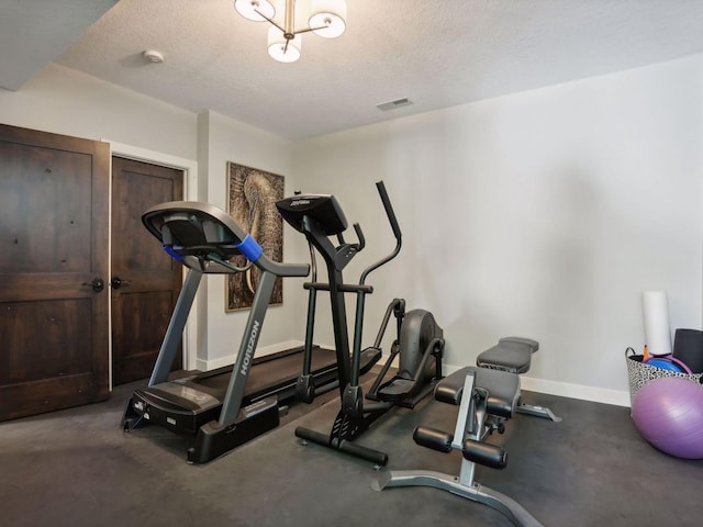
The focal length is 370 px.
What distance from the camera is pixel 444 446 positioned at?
6.15ft

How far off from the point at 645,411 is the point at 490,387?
1183 millimetres

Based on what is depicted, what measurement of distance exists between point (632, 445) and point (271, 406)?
8.13 feet

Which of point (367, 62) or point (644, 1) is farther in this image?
point (367, 62)

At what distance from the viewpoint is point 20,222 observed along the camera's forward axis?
2.84m

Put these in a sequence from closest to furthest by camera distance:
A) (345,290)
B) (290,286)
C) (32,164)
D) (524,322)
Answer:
(345,290) → (32,164) → (524,322) → (290,286)

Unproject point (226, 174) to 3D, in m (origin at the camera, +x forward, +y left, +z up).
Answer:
(4.27, 1.43, 1.03)

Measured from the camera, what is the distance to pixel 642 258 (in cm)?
311

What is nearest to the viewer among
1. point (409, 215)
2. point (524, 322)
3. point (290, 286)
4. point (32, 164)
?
point (32, 164)

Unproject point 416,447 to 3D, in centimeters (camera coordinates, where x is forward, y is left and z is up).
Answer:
(248, -43, -122)

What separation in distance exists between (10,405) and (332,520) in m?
2.65

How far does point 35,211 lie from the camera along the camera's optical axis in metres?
2.90

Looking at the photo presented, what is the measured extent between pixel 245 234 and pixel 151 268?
7.14ft

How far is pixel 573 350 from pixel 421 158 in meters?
2.47

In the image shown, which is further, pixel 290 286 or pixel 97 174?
pixel 290 286

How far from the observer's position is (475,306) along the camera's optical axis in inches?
152

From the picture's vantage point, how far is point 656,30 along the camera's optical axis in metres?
2.59

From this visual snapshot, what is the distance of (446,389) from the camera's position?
205 centimetres

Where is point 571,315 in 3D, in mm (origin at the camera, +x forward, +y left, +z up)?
(3391, -2006, -475)

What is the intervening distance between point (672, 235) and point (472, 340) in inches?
74.5

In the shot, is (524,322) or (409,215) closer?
(524,322)

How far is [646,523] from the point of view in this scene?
1.75 meters

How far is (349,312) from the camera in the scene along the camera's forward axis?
15.6 ft
